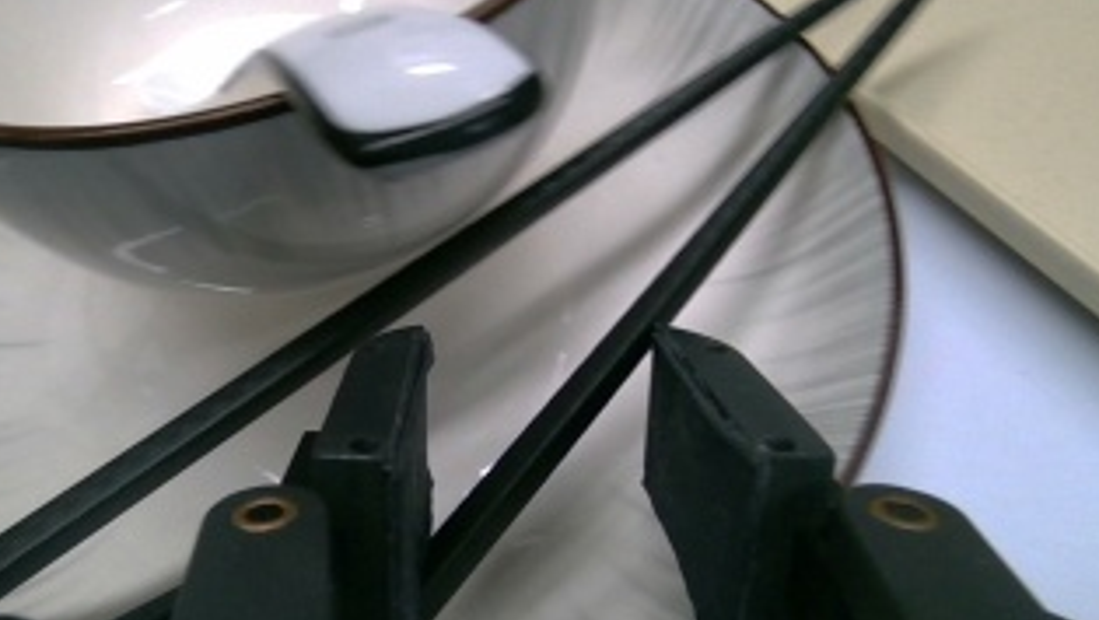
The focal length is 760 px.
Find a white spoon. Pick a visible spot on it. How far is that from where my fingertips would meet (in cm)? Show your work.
Where the fingertips would meet: at (527, 397), depth ≈ 11.4 cm
White spoon: at (404, 75), depth ≈ 6.0 cm
Ahead = object depth − fingertip depth = 6.0 − 11.4 = -5.4 cm
Right of the fingertips ≈ -1.4 cm
Down from the fingertips ≈ -2.9 cm
Total distance = √(ahead² + right² + down²) = √((-5.4)² + (-1.4)² + (-2.9)²) = 6.3 cm
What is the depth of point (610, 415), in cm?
13.2
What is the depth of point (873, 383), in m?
0.104
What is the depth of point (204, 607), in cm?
5.8
